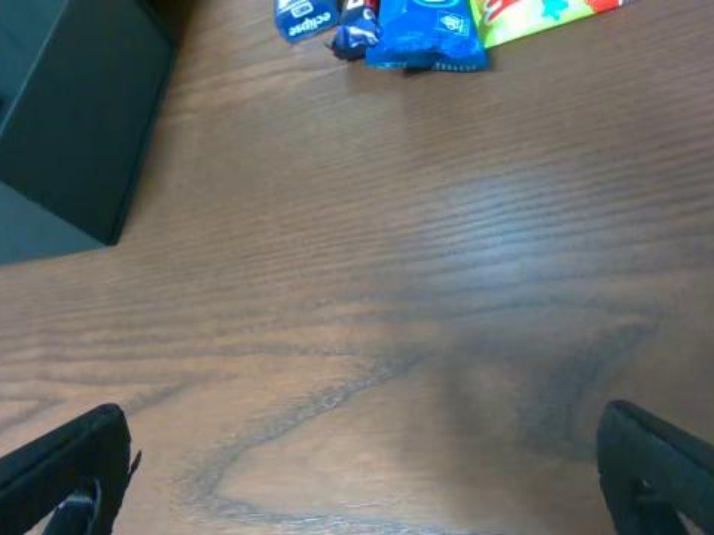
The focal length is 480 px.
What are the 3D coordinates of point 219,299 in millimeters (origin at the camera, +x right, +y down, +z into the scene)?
(-68, 16, 240)

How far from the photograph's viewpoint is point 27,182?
9.40 inches

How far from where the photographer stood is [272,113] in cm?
29.1

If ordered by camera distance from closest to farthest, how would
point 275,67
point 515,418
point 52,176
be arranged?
1. point 515,418
2. point 52,176
3. point 275,67

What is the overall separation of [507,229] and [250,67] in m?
0.214

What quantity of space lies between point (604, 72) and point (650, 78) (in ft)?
0.064

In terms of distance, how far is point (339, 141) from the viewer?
260mm

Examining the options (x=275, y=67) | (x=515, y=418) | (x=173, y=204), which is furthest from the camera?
(x=275, y=67)

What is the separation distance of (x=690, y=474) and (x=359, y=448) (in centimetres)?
13.1

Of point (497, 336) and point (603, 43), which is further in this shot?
point (603, 43)

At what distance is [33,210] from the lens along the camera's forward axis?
0.823ft

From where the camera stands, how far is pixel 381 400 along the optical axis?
189mm

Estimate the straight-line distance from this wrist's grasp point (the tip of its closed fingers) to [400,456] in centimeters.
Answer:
9.1

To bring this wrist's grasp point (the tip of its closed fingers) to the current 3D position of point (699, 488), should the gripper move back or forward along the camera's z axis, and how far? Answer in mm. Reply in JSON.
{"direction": "back", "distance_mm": 30}

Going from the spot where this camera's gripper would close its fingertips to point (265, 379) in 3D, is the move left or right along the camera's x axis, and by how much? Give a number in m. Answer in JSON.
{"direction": "left", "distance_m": 0.040}

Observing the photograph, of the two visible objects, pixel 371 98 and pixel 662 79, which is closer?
pixel 662 79

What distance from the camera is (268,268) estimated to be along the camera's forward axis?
0.782 ft

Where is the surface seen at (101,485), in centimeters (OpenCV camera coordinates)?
(-4.7, 4.0, 8.8)

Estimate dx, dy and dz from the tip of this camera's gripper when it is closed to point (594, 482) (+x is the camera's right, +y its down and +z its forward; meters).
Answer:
(0.076, 0.034, 0.059)

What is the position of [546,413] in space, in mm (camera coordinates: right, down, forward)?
(66, 51, 167)

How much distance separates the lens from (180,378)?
22.7 cm

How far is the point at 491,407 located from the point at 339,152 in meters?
0.151

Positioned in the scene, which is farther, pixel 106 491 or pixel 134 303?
pixel 134 303

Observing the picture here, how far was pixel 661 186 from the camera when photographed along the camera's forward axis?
189 millimetres

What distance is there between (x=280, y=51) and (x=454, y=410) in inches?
10.04

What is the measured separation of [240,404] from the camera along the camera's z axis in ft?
0.688

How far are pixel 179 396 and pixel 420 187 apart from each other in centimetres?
14.8
